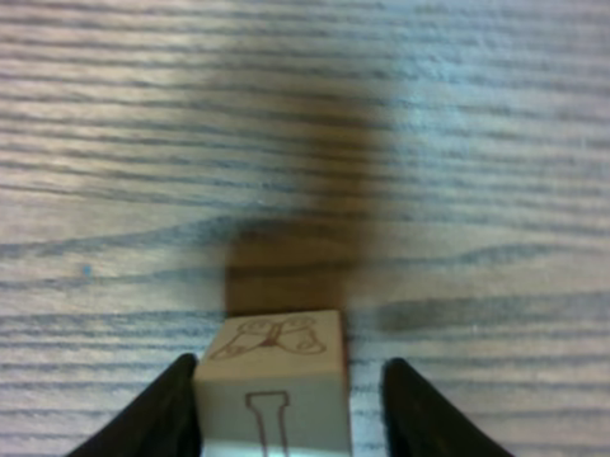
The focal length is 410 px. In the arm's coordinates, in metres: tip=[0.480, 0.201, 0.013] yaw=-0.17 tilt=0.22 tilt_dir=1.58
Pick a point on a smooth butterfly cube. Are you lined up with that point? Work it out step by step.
Smooth butterfly cube: pixel (271, 386)
Going straight down, the gripper lands at: (301, 377)
Error right in the image ≈ -0.005 m
Error up in the image ≈ 0.007 m, after correcting for the viewing angle (in raw pixels, the point is below the landing spot)
Image right, in the arm's axes = (cos(yaw), sin(yaw)) = (cos(-0.17), sin(-0.17)) = (0.986, -0.169)
Image up, in the arm's axes = (-sin(yaw), cos(yaw)) = (0.169, 0.986)
Move = error right × image right + error up × image up = -0.005 × (0.986, -0.169) + 0.007 × (0.169, 0.986) = (-0.004, 0.008) m
Goal = tip + move = (0.480, 0.201) + (-0.004, 0.008) = (0.476, 0.209) m
Length of the move = √((-0.004)² + 0.008²) = 0.009 m
Lined up (within 0.02 m)? 0.009 < 0.02, so yes
